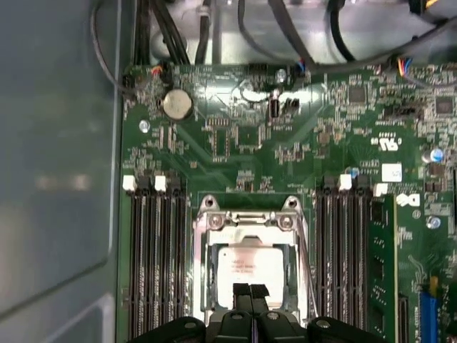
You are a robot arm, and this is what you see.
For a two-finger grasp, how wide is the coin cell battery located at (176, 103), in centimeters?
2.0 cm
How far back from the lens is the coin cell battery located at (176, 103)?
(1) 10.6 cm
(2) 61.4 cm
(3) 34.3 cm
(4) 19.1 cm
(4) 19.1 cm
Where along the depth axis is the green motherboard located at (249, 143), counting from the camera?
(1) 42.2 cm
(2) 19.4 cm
(2) 19.4 cm
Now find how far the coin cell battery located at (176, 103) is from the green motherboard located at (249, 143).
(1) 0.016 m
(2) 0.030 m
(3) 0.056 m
(3) 0.056 m
